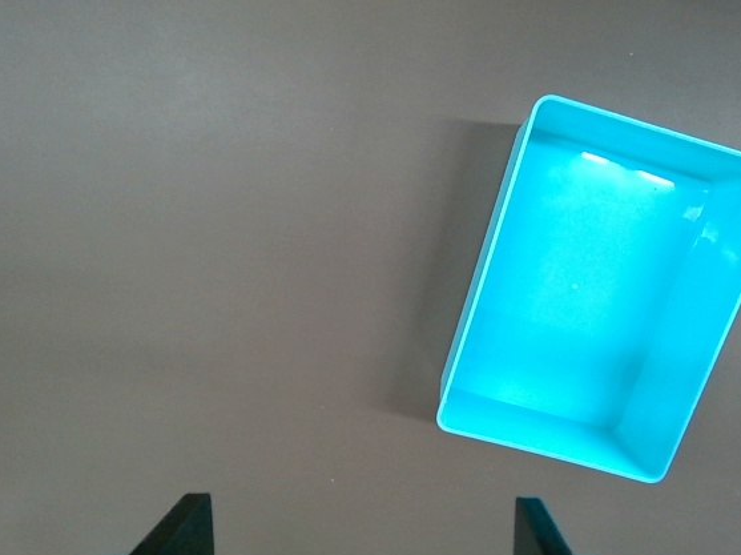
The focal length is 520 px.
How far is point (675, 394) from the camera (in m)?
0.512
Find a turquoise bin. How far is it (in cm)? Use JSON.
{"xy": [631, 226], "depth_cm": 55.5}
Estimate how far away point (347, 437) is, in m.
0.615
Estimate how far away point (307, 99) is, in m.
0.530
